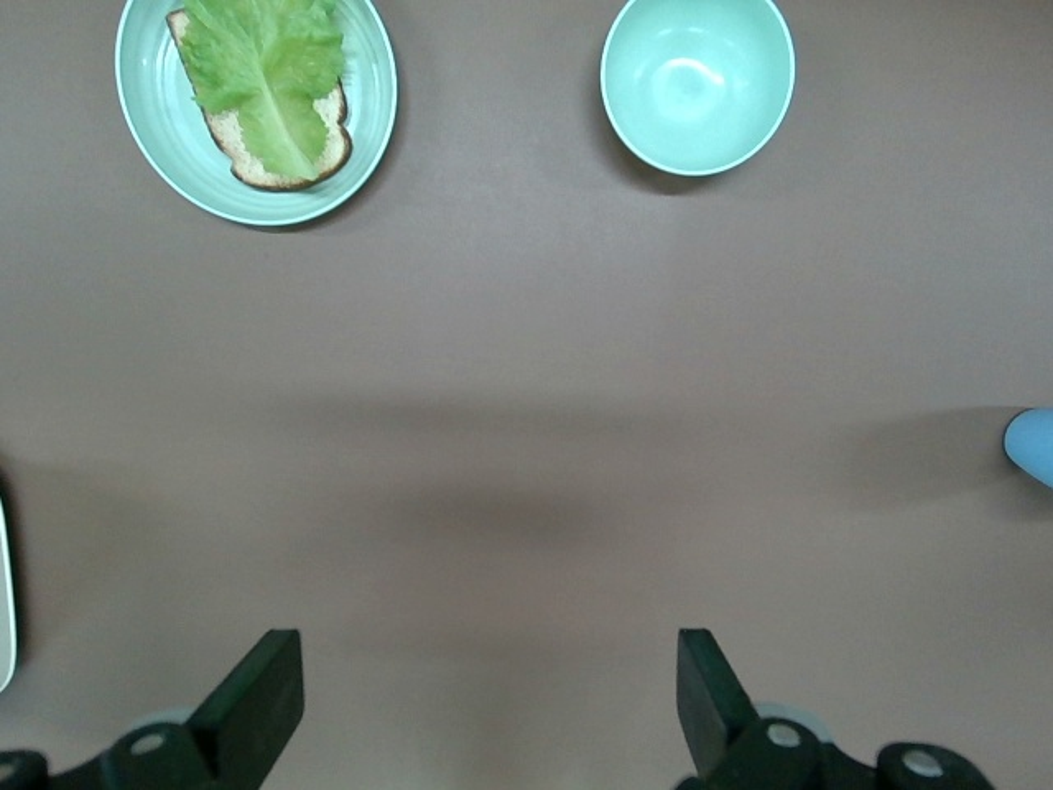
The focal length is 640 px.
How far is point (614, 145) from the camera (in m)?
0.500
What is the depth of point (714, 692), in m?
0.120
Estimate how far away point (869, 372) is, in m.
0.542
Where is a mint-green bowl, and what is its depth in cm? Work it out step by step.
Pixel: (696, 73)
Opposite edges: (601, 88), (792, 88)
Apparent size = 792 - 601 = 191 px
Actual size ≈ 13.4 cm
Distance = focal length · actual size / apparent size = 640 · 13.4 / 191 = 44.9 cm
